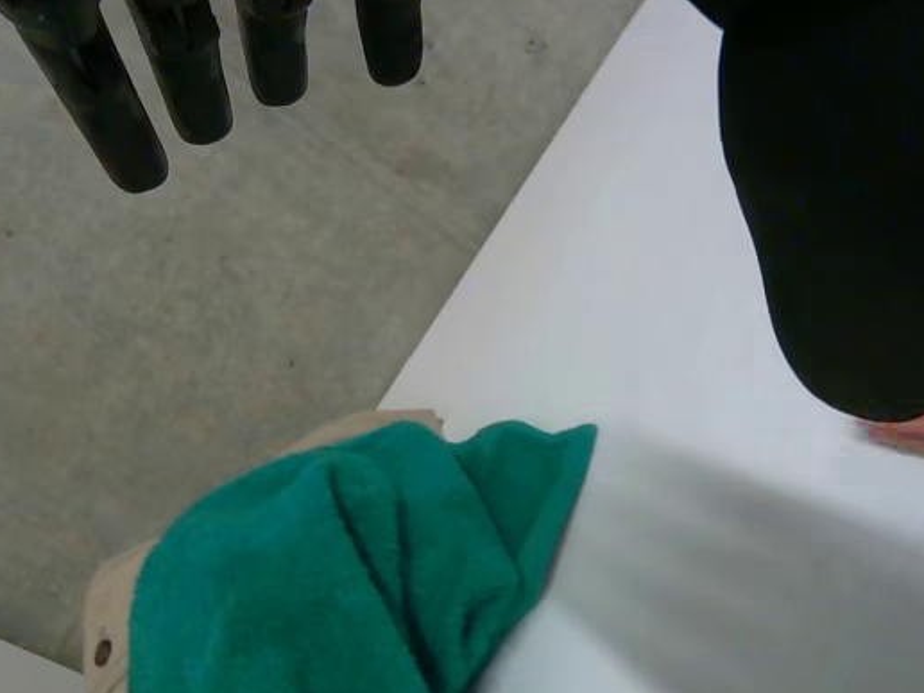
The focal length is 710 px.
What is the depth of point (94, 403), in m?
0.656
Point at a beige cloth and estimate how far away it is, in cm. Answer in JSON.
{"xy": [113, 584], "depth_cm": 43.8}
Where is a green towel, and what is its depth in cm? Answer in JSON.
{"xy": [321, 609], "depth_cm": 30.5}
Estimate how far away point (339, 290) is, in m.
0.713
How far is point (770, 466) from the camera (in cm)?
28.4
